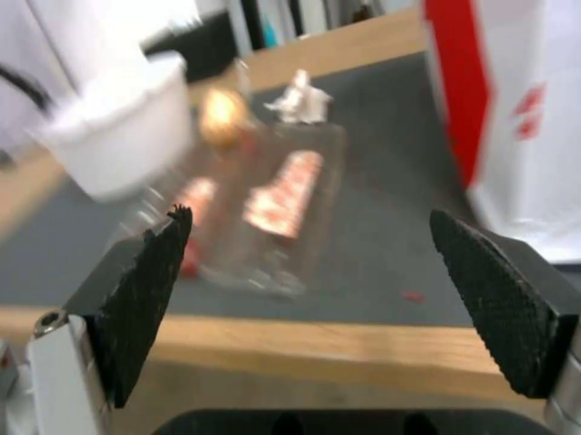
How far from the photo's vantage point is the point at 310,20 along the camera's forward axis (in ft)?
5.51

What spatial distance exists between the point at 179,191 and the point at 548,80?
38.0 centimetres

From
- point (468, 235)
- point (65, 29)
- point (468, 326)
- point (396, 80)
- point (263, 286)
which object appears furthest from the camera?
point (65, 29)

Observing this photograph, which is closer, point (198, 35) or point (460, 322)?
point (460, 322)

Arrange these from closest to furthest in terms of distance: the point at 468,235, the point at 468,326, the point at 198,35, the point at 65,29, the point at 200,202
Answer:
1. the point at 468,235
2. the point at 468,326
3. the point at 200,202
4. the point at 198,35
5. the point at 65,29

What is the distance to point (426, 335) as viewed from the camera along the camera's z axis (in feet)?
0.62

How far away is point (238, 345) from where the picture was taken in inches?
8.81

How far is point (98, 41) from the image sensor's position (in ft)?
2.96

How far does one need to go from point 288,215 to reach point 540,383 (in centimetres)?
21.8

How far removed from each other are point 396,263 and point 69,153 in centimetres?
42.8

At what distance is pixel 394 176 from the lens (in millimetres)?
296

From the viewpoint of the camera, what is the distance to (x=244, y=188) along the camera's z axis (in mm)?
357

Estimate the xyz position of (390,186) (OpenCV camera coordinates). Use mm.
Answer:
(96, -20, 287)

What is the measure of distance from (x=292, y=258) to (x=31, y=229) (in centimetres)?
45.3

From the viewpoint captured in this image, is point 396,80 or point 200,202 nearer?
point 200,202

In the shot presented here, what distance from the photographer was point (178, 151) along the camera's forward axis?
46.0cm

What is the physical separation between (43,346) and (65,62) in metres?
1.21

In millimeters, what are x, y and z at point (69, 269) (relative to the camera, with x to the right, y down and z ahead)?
(-271, 51, 355)

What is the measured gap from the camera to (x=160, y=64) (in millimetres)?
534

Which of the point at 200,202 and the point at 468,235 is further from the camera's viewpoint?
the point at 200,202

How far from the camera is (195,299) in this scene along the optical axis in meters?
0.26

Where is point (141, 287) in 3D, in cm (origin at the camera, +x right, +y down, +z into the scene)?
(-4.4, 1.6, 8.7)
